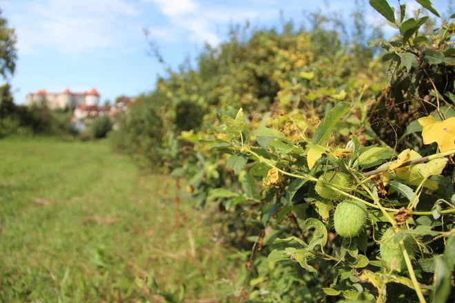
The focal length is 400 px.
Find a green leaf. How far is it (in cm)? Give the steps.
Position in the image: (330, 122)
Edges: (314, 143), (346, 102)
Size in pixels = sqrt((346 - 314)**2 + (143 - 102)**2) = 52 px
True size ~ 5.6 cm
Depth = focal length * true size / size in pixels = 400 * 5.6 / 52 = 43.1 cm
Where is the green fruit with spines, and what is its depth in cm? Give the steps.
Position in the image: (395, 249)
Edges: (392, 226), (399, 270)
Size in pixels = sqrt((399 - 392)**2 + (270 - 226)**2) = 45 px
True size ~ 4.5 cm
Depth = focal length * true size / size in pixels = 400 * 4.5 / 45 = 40.0 cm
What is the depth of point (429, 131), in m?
0.418
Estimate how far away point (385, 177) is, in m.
0.418
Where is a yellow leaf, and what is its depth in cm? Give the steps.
Position in the image: (416, 172)
Edges: (402, 153), (437, 187)
Size in pixels = sqrt((437 - 402)**2 + (187 - 153)**2) = 49 px
True size ~ 5.2 cm
Depth = focal length * true size / size in pixels = 400 * 5.2 / 49 = 42.4 cm
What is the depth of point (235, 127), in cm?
45.1
